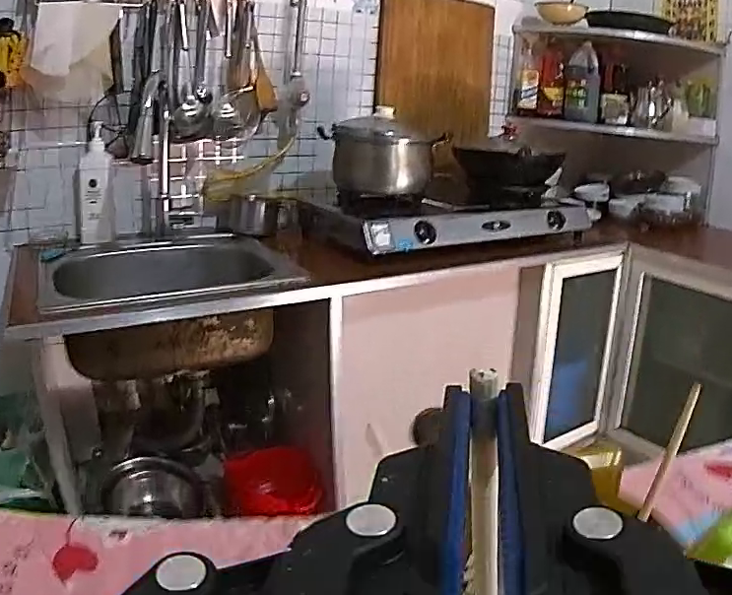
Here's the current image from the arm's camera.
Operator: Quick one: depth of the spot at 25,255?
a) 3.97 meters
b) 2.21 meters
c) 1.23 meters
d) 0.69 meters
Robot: c
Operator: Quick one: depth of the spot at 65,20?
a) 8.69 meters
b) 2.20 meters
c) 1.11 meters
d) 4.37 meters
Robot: c
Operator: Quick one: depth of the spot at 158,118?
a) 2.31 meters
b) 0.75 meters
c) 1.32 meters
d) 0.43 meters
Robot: c
